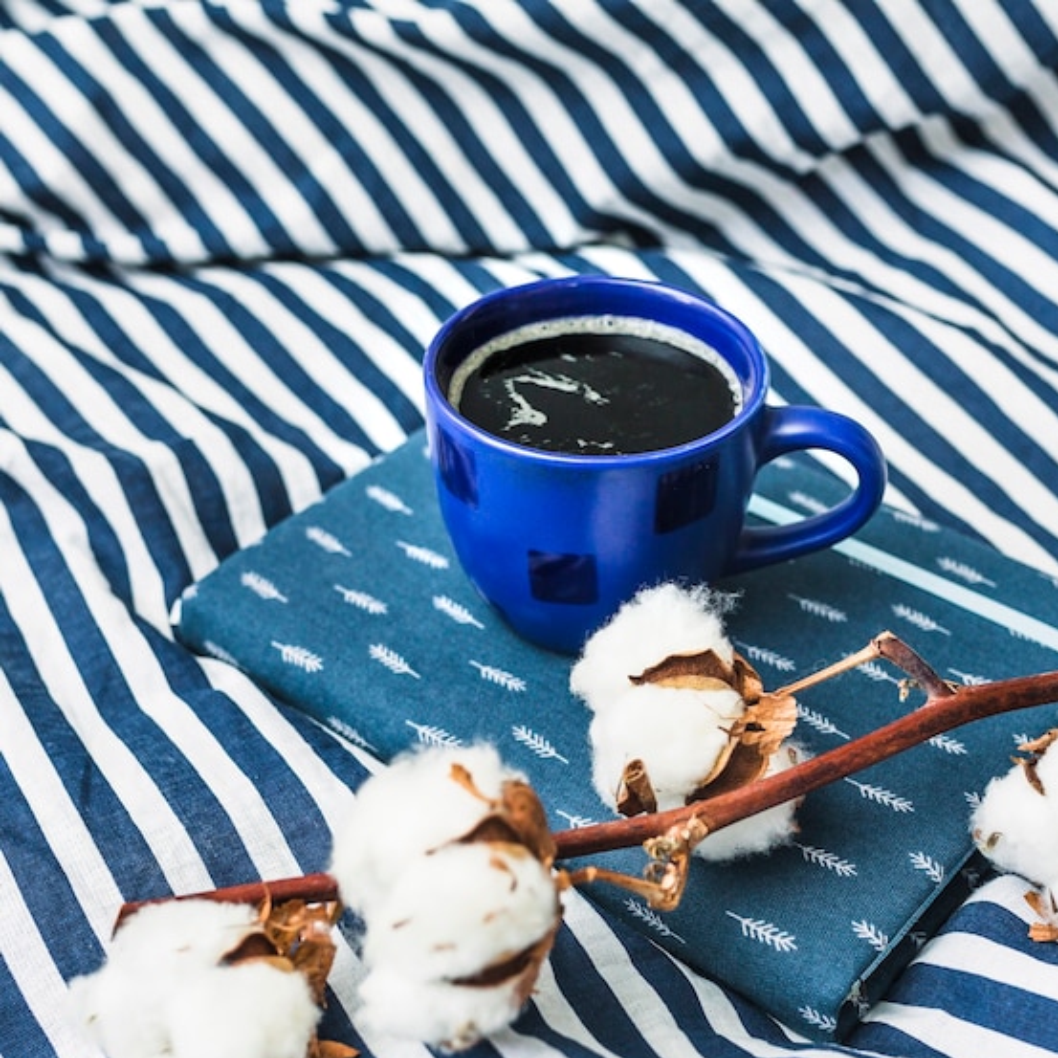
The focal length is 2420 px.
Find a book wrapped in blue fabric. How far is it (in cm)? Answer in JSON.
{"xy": [475, 680], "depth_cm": 58.4}
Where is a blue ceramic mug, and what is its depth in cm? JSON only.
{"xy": [609, 467], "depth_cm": 53.9}
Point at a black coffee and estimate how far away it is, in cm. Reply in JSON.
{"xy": [595, 387], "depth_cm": 57.6}
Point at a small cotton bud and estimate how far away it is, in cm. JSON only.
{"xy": [448, 894], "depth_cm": 46.2}
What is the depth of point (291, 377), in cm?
71.2
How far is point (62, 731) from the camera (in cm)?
58.3
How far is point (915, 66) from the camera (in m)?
0.738
